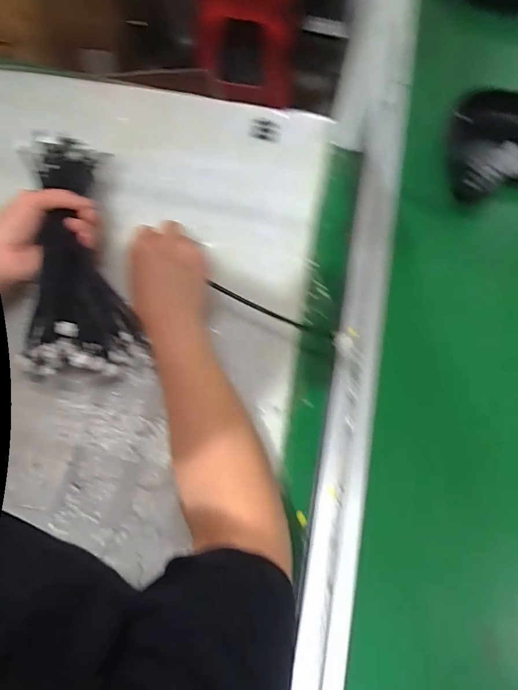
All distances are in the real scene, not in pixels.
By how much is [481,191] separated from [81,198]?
1.607ft

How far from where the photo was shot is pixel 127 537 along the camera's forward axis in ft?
1.207

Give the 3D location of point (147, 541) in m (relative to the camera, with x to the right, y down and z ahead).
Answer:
(-0.091, 0.161, 0.367)

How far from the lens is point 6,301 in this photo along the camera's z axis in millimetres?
434

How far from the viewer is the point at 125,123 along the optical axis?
1.921 ft

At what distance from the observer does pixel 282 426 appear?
1.396 feet

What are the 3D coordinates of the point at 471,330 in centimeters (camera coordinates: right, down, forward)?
(24.8, -1.7, 52.0)

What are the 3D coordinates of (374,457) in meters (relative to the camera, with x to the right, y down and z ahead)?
(0.157, 0.152, 0.605)

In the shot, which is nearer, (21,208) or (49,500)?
(49,500)

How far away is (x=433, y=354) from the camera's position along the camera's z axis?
546mm

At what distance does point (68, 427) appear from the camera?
1.338 ft

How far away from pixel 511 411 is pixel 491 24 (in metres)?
0.711

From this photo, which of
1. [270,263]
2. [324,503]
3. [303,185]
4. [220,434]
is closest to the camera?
[220,434]

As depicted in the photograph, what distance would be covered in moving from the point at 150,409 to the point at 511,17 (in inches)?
36.46

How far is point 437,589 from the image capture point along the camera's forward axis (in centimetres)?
66.6

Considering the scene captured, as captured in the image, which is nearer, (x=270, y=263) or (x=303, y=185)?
(x=270, y=263)

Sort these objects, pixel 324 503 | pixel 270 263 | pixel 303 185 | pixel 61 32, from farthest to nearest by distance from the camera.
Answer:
pixel 61 32
pixel 303 185
pixel 270 263
pixel 324 503

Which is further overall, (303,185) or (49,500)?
(303,185)

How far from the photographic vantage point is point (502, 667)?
2.067 feet

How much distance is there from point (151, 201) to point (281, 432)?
31.2cm

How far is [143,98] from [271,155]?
7.82 inches

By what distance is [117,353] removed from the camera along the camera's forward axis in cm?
43.1

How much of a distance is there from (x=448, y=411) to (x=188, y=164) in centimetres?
45.2
